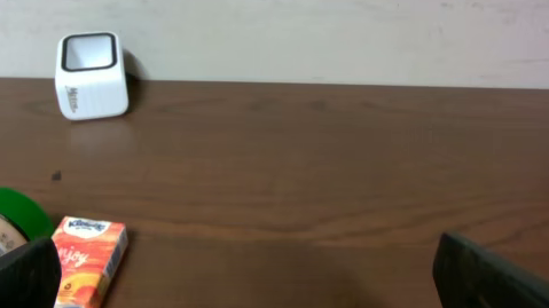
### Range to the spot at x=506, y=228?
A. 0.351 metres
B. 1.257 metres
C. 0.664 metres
A

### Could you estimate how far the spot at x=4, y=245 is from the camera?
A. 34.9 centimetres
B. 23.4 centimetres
B

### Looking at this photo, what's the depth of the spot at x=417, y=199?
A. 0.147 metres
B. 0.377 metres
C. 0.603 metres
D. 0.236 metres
B

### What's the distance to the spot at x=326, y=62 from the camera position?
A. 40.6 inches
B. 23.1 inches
B

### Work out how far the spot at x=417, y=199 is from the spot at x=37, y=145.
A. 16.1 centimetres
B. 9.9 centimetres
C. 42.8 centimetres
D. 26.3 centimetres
C

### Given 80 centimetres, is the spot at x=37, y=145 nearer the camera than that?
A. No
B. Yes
B

